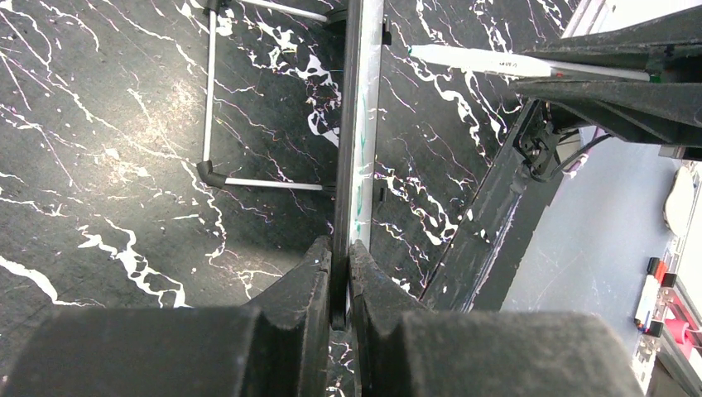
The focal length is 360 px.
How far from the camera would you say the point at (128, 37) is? 25.5 centimetres
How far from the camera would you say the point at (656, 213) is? 70.8 centimetres
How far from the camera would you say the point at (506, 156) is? 46.7 centimetres
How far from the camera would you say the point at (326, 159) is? 33.4 centimetres
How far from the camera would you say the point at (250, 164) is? 29.7 centimetres
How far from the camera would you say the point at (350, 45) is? 13.1 centimetres
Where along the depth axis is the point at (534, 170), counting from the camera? 49.2 centimetres
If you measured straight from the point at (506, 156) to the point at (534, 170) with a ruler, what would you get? 5.9 centimetres
